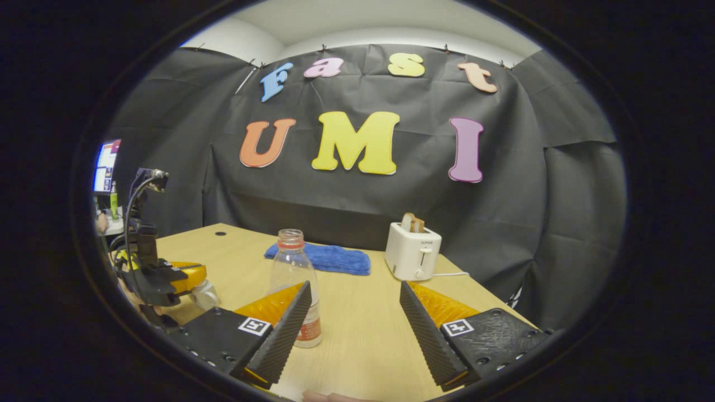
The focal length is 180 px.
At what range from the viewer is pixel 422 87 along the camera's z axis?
622mm

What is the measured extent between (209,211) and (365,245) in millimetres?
1044

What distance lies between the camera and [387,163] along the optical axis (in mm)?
668

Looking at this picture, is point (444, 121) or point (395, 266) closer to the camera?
point (395, 266)

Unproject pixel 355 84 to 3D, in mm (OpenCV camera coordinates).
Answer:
(-15, -691, 699)

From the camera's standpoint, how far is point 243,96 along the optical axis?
872 mm

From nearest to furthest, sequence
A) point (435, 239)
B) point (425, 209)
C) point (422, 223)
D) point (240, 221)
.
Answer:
1. point (435, 239)
2. point (422, 223)
3. point (425, 209)
4. point (240, 221)

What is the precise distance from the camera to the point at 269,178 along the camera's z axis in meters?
0.789

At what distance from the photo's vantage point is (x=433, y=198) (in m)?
0.630

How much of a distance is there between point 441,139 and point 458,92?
13.14 inches

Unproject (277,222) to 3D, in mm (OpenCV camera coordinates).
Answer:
(-389, 92, 793)

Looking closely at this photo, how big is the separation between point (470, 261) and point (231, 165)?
1335 millimetres

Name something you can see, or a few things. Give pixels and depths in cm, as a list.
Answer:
- bottle [294, 279]: 17.0 cm
- table [357, 335]: 23.6 cm

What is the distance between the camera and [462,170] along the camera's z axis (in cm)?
56.3

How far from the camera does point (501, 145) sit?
1.635ft

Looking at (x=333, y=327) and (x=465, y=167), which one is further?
(x=465, y=167)

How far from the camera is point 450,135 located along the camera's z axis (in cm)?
58.1

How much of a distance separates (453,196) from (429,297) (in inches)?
23.46
